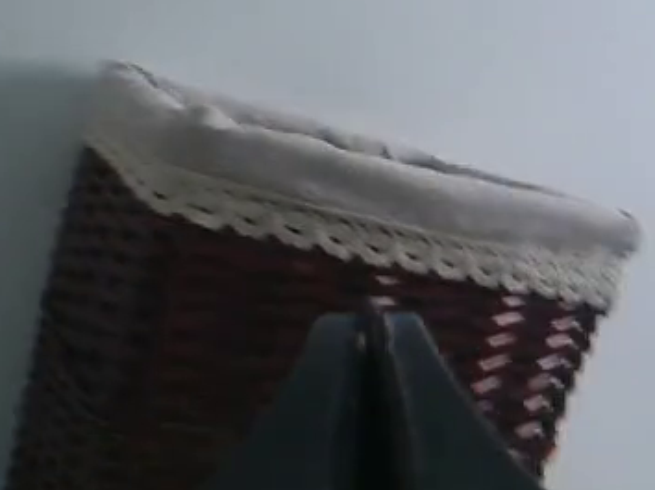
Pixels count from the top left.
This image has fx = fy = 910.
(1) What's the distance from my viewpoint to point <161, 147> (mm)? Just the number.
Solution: 433
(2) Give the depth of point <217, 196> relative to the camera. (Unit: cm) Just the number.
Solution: 43.1
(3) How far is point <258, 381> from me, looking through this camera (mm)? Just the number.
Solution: 470
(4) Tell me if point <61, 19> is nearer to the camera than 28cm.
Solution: no
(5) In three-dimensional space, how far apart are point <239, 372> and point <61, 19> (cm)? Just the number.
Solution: 26.0
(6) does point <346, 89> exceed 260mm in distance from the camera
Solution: yes
